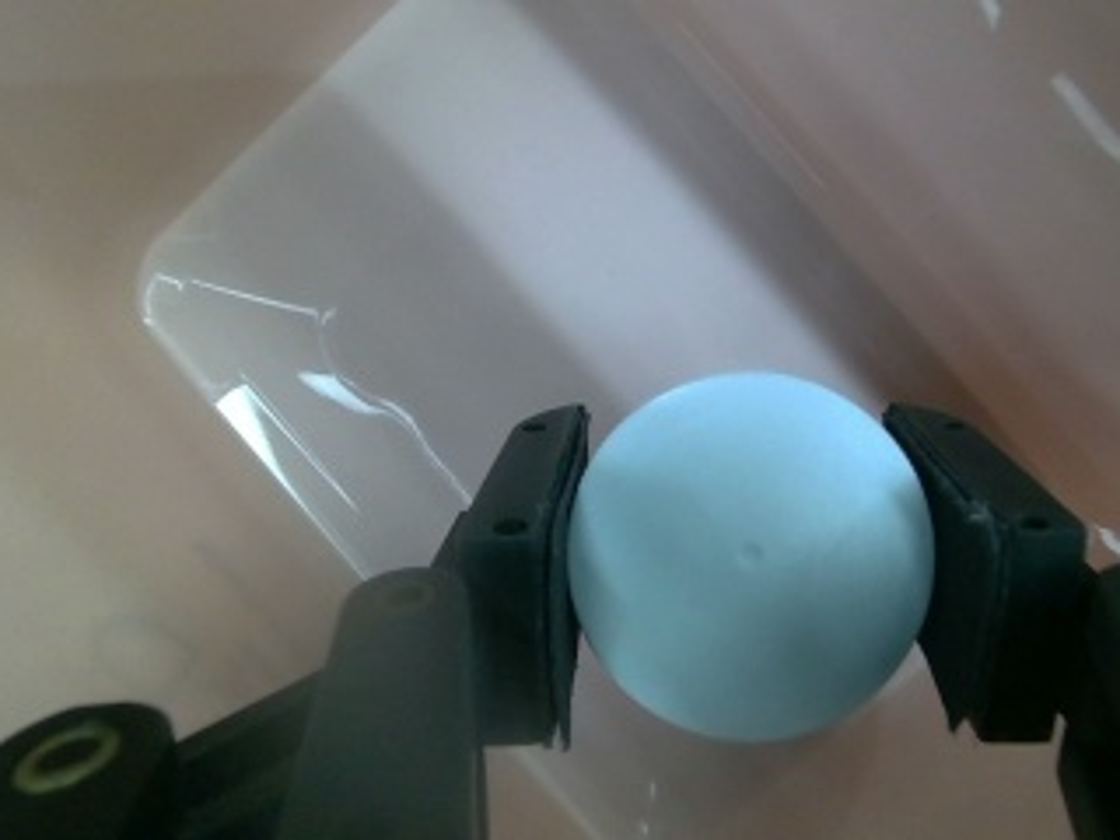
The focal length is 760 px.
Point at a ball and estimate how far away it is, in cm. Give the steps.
Pixel: (747, 519)
Opposite edges: (750, 376), (750, 740)
Size in pixels = 740 - 376 = 364 px
Real size ≈ 4.0 cm
Distance = focal length × real size / size in pixels = 760 × 4.0 / 364 = 8.4 cm
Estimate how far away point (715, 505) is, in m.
0.082
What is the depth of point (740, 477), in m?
0.083
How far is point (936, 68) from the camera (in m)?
0.175
